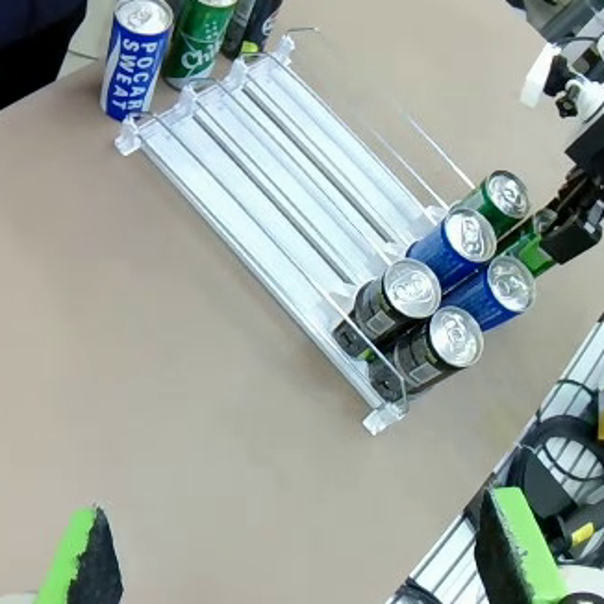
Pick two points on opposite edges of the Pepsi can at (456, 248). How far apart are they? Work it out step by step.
True span ≈ 4.7 cm
Opposite edges: (437, 227), (475, 268)
Span in the image = sqrt((475 - 437)^2 + (268 - 227)^2) = 56 px
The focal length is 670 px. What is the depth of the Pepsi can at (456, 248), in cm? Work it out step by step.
Depth = focal length * true span / span in the image = 670 * 4.7 / 56 = 56.2 cm
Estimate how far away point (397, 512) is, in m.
0.597
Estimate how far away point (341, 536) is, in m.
0.575
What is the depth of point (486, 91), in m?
0.840
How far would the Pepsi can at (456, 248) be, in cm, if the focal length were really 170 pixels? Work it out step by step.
Depth = focal length * true span / span in the image = 170 * 4.7 / 56 = 14.3 cm
